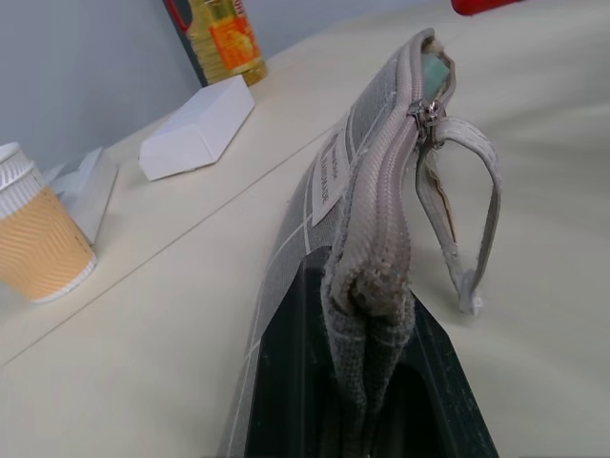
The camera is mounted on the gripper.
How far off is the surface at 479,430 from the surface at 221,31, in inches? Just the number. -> 22.7
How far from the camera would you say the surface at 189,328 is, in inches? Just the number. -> 7.6
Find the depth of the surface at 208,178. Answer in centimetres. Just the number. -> 34.3
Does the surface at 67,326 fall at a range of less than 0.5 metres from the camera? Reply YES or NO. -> YES
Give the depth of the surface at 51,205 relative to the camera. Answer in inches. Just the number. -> 10.1
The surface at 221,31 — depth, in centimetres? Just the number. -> 52.4
